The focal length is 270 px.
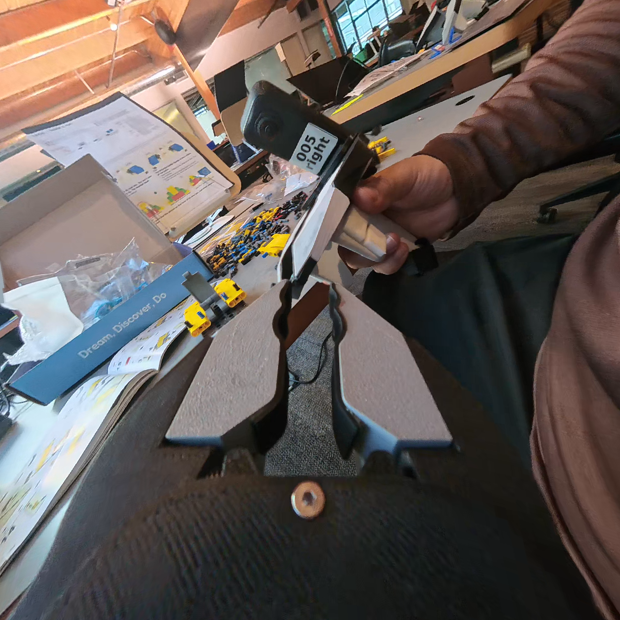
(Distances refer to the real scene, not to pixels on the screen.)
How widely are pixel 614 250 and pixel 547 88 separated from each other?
0.14 metres

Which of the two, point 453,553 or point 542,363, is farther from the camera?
point 542,363

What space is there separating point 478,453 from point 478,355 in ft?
0.78

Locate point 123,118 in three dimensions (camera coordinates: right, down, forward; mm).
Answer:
(-526, -540, 770)

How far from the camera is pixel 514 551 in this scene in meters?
0.04

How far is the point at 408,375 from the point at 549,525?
39 millimetres

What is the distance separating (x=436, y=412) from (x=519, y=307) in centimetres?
26.0

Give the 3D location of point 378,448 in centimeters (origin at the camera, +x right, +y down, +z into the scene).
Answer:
(1.6, 3.4, 6.6)

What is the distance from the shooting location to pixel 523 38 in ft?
1.79

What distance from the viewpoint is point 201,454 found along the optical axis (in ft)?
0.20

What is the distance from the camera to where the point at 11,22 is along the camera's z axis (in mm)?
3656

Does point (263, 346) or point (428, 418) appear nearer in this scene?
point (428, 418)

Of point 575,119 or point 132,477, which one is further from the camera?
point 575,119

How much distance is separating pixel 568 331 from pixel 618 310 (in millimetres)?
51

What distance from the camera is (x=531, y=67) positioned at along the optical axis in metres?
0.22

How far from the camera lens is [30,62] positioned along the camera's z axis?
451.5 centimetres

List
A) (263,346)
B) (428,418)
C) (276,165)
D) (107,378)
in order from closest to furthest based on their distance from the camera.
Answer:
(428,418)
(263,346)
(107,378)
(276,165)

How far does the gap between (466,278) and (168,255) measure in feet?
2.03

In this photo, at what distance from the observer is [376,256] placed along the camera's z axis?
0.18m

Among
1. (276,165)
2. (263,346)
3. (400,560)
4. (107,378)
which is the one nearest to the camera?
(400,560)

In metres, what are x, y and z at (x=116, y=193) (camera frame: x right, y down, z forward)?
(-0.457, -0.275, 0.643)

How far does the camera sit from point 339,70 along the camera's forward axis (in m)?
1.15

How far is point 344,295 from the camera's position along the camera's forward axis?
4.65 inches
